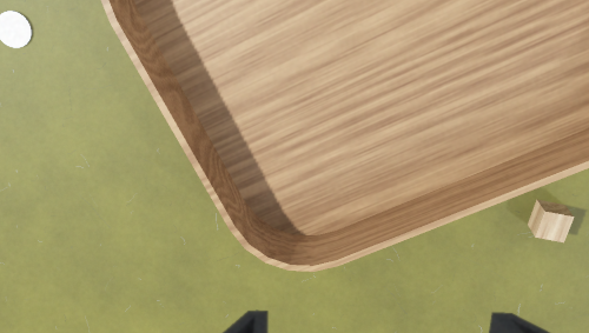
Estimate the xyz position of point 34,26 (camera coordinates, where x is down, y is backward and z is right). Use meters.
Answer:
(-0.092, -0.438, -0.171)

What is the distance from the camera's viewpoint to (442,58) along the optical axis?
1.401 ft

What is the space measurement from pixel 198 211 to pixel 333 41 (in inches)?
6.10

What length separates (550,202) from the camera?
459 millimetres

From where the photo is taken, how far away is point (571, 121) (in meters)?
0.437

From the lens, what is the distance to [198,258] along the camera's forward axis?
49.3 centimetres

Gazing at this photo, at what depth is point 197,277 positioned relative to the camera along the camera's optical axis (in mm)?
499

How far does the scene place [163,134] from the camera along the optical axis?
45.9 centimetres

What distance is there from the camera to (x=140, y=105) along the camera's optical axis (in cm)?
45.3

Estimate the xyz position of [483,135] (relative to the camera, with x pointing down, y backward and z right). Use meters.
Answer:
(-0.020, -0.443, 0.125)

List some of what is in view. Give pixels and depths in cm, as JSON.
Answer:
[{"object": "cube", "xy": [550, 220], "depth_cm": 44.4}, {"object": "coin", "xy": [13, 28], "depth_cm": 43.7}, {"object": "tray", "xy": [390, 61], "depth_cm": 43.0}]

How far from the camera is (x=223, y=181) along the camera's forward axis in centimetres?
44.4
